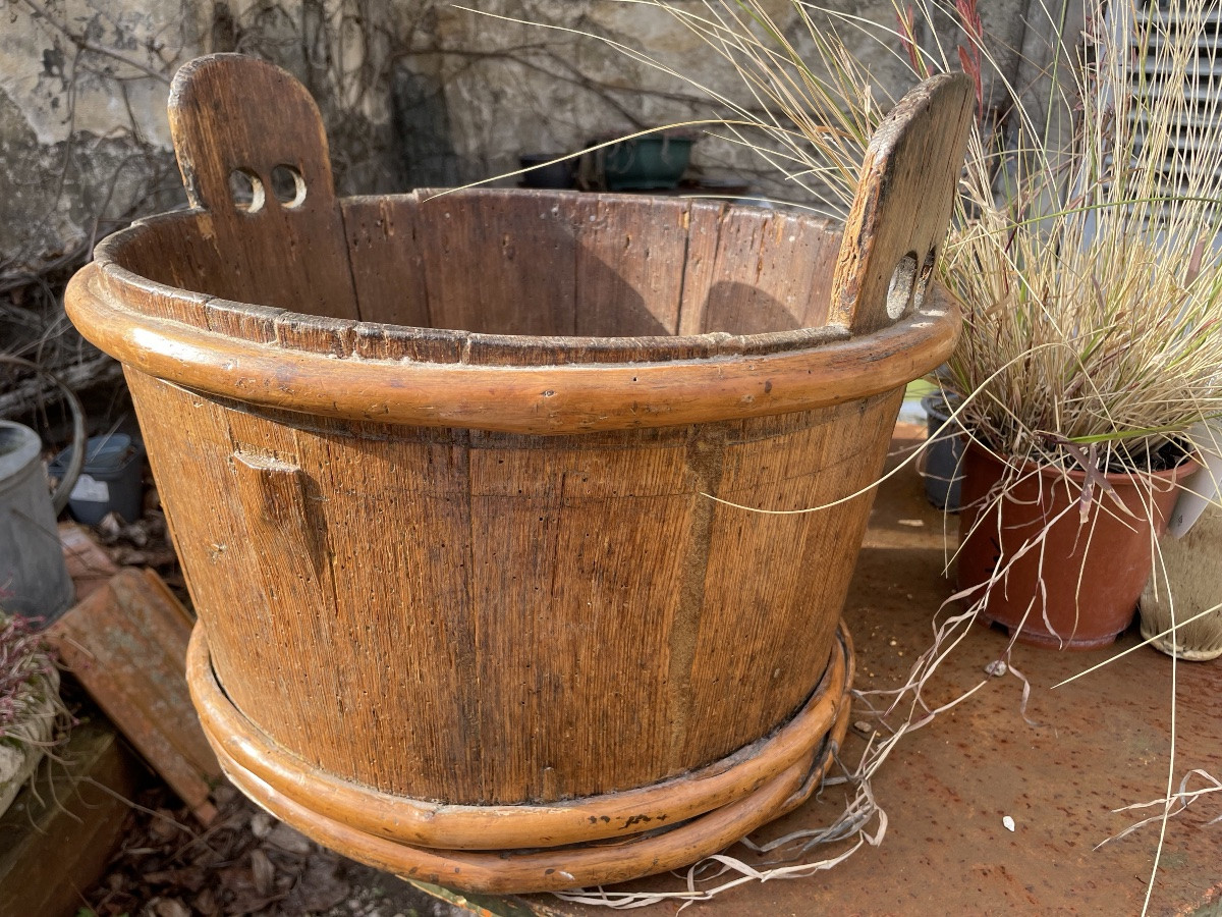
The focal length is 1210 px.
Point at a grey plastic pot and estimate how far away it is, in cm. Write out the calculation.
Position in the image: (942, 454)
Endpoints: (936, 391), (947, 511)
Span in pixels = sqrt((947 - 936)^2 + (511 - 391)^2) = 121 px
Physical span: about 10.5 cm
Distance = focal length * physical span / span in pixels = 1210 * 10.5 / 121 = 105.0 cm
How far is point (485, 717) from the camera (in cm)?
60.1
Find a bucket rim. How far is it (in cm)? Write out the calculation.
Position in the image: (488, 361)
Endpoints: (72, 318), (934, 367)
Span in pixels = sqrt((934 - 72)^2 + (367 - 318)^2) = 863 px
Physical span: about 37.6 cm
Distance = focal length * physical span / span in pixels = 1210 * 37.6 / 863 = 52.7 cm
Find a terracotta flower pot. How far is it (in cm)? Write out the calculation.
Position in the image: (1065, 556)
Endpoints: (960, 551), (1151, 546)
Span in pixels = sqrt((1151 - 960)^2 + (551 - 546)^2) = 191 px
Physical span: about 12.7 cm
Distance = focal length * physical span / span in pixels = 1210 * 12.7 / 191 = 80.5 cm
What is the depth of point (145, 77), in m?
1.323
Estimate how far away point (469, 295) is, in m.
0.917
